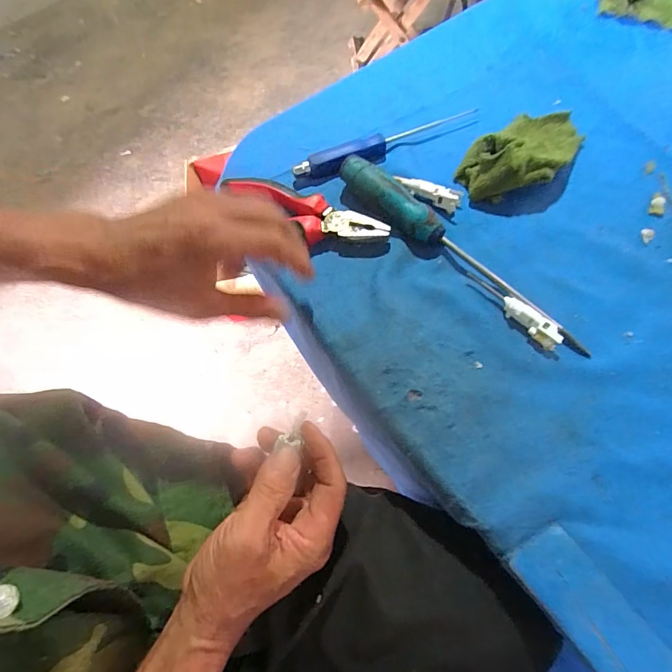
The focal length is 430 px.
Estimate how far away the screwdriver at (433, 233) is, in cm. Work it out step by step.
Opposite edges: (339, 168), (589, 354)
True size across the line of sight ≈ 25.4 cm
Size in the image = √((589 − 339)² + (354 − 168)²) = 312 px
Distance = focal length × true size / size in the image = 430 × 25.4 / 312 = 35.0 cm
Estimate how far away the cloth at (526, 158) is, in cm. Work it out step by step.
Opposite edges: (456, 182), (571, 121)
True size across the line of sight ≈ 11.8 cm
Size in the image = √((571 − 456)² + (182 − 121)²) = 130 px
Distance = focal length × true size / size in the image = 430 × 11.8 / 130 = 39.0 cm
